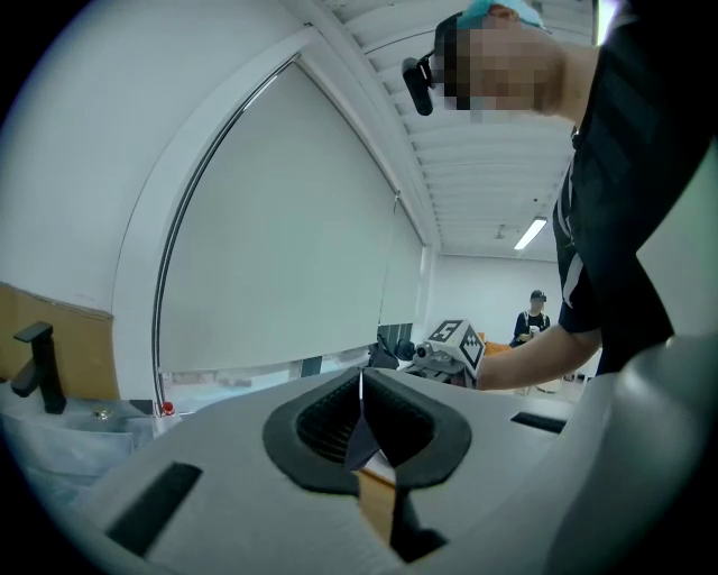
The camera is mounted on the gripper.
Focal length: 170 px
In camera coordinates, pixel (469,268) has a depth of 384.0 cm.
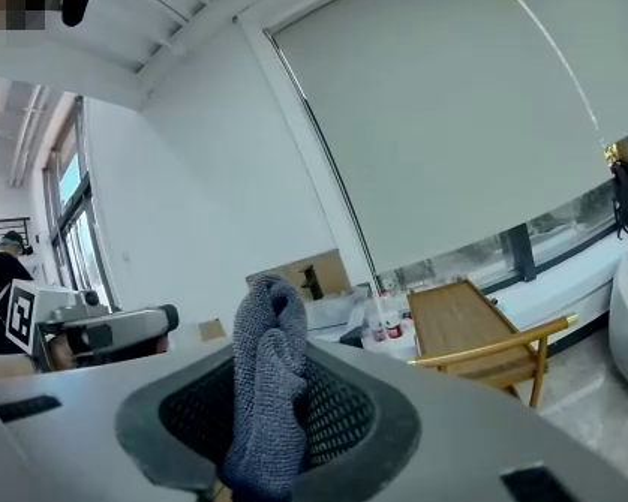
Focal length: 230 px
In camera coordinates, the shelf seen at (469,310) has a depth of 78.3 cm.
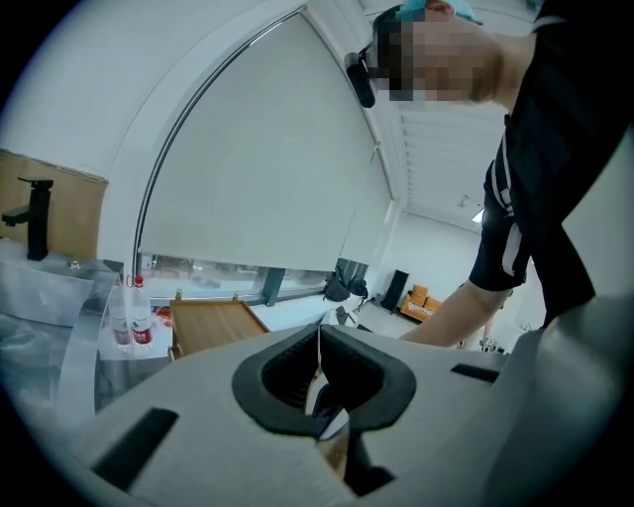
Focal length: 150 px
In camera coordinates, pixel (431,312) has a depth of 281.9 cm.
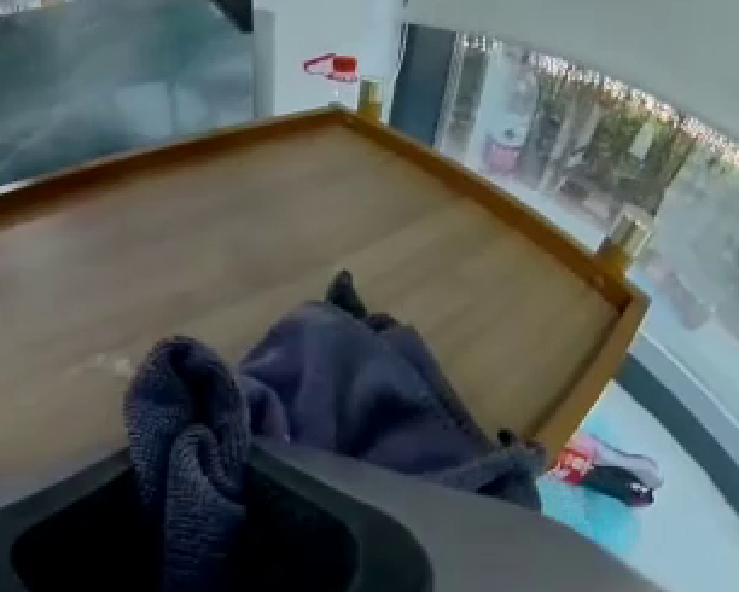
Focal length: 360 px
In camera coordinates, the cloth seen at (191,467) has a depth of 7.7 cm.
